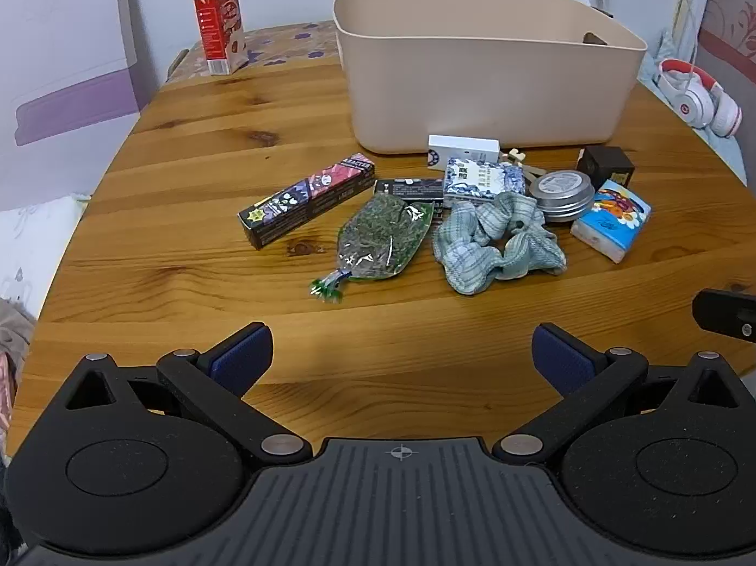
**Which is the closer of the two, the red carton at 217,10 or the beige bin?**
The beige bin.

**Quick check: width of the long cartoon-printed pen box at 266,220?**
2.9 centimeters.

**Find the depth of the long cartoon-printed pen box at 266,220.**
27.3 centimeters.

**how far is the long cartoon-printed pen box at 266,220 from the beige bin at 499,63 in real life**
20.9 centimeters.

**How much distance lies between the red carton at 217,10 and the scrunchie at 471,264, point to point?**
46.4 centimeters.

